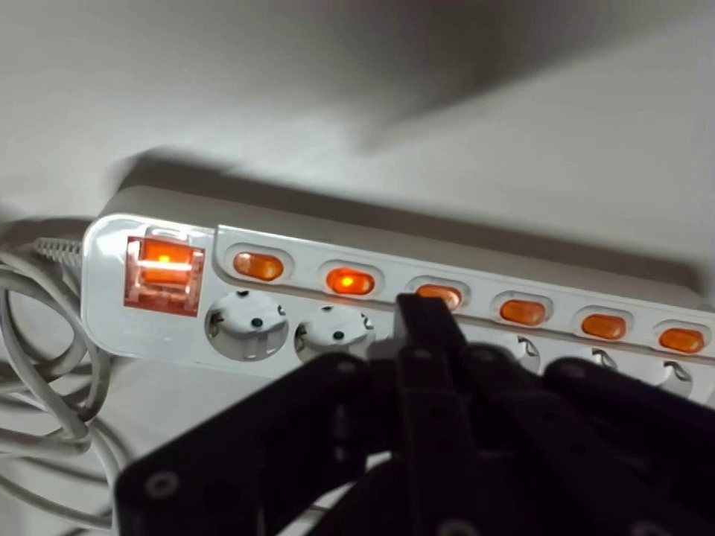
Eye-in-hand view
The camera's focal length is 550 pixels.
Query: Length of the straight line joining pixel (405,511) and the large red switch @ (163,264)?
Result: Pixel (405,511) and the large red switch @ (163,264) sit about 18.4 centimetres from each other.
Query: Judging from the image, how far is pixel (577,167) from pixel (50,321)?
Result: A straight line from pixel (577,167) to pixel (50,321) would be 28.1 centimetres long.
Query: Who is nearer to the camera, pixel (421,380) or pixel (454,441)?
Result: Looking at pixel (421,380) and pixel (454,441), what sits nearer the lens is pixel (454,441).
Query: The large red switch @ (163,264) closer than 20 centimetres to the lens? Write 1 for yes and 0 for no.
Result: 0
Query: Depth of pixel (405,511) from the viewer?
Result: The distance between the lens and pixel (405,511) is 8.2 centimetres.
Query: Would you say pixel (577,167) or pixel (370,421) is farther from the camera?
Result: Of the pair pixel (577,167) and pixel (370,421), the one farther out is pixel (577,167).
